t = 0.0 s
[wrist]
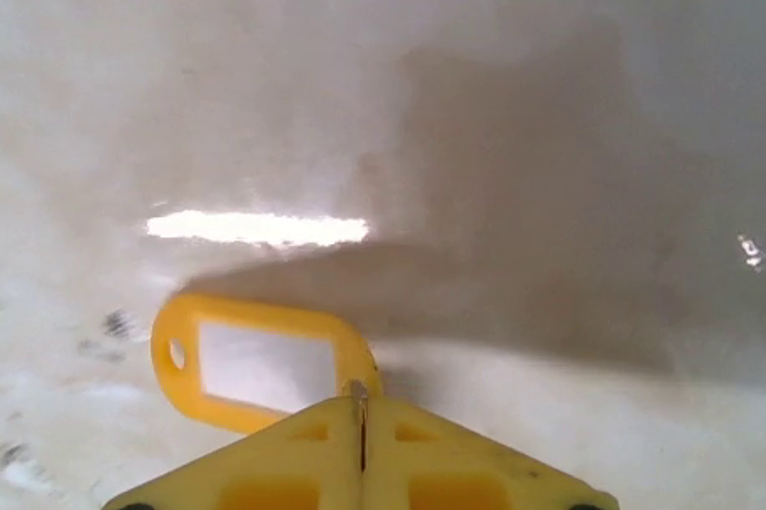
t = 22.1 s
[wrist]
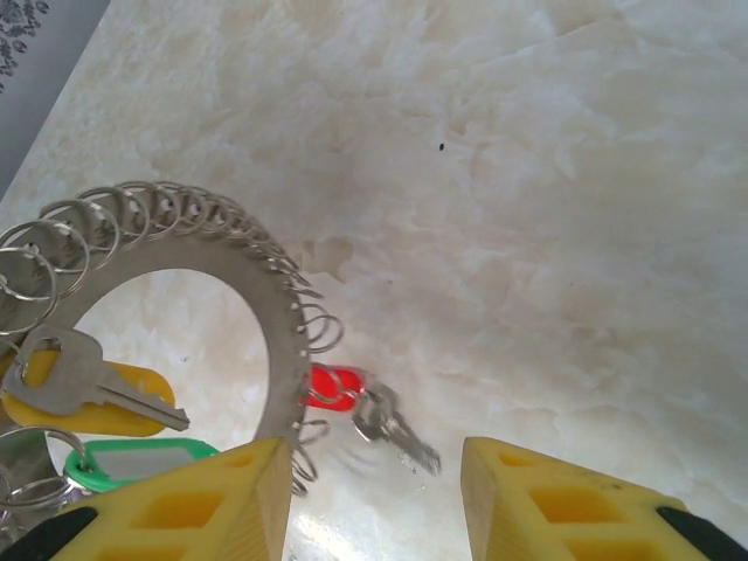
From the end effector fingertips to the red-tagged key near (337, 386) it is 15.8cm.
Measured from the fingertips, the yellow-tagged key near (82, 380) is 9.3cm away.
